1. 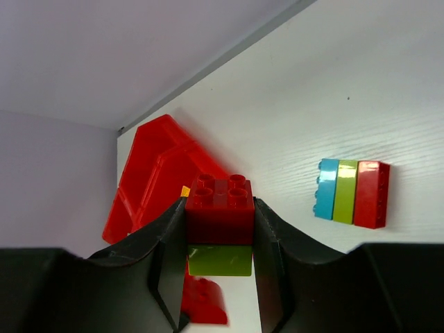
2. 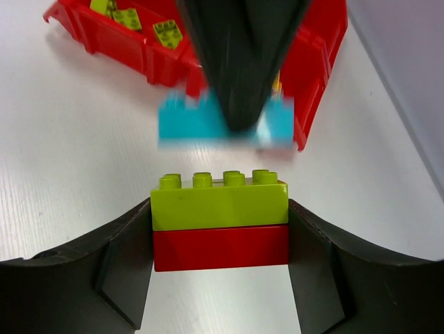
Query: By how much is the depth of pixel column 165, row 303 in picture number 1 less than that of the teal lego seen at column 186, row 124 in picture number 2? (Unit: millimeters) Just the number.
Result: 52
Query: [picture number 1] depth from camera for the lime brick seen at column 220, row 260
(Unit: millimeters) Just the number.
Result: 133
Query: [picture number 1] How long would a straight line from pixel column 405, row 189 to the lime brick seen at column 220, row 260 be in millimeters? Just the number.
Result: 218
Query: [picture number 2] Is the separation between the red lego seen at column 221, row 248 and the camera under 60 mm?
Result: no
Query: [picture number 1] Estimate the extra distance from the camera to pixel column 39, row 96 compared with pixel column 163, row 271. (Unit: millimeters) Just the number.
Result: 532
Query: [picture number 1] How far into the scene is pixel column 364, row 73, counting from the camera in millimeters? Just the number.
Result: 296
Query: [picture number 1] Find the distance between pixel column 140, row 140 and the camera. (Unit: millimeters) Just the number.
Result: 542
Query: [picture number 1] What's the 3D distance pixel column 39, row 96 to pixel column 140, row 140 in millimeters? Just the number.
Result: 285
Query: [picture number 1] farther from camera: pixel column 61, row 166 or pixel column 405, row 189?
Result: pixel column 61, row 166
